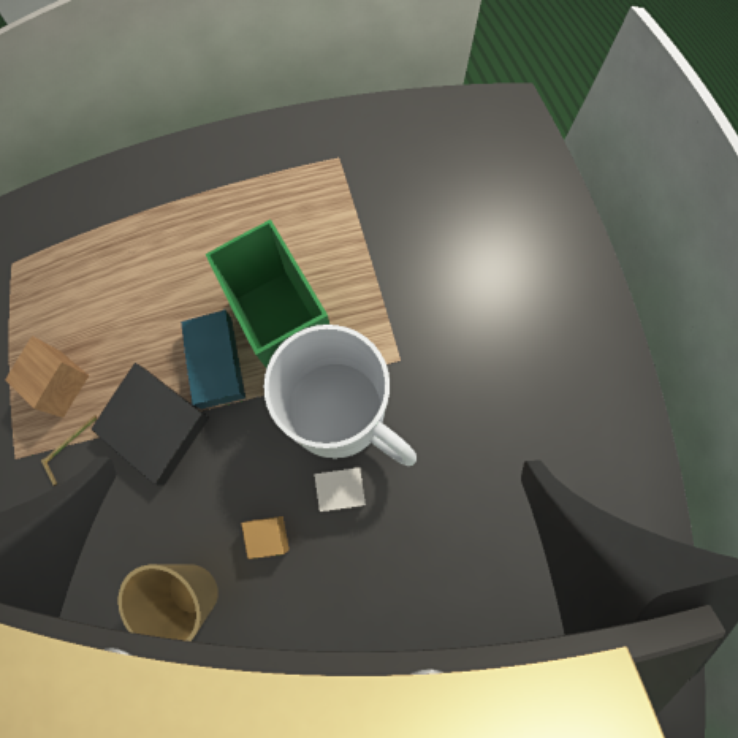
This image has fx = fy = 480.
In the photo, the bin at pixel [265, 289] is found to the left of the gripper.
In the left-right direction, the block at pixel [213, 360] is displaced from the claw by 11.2 centimeters left.
Depth-wise, along the approach, the hex key lies in front of the fingers by 24.9 centimeters.
Along the tool axis, the bin sits beyond the tool tip by 34.0 centimeters.
Aligning the TCP with the cup at pixel [167, 601] requires a shift to the left.
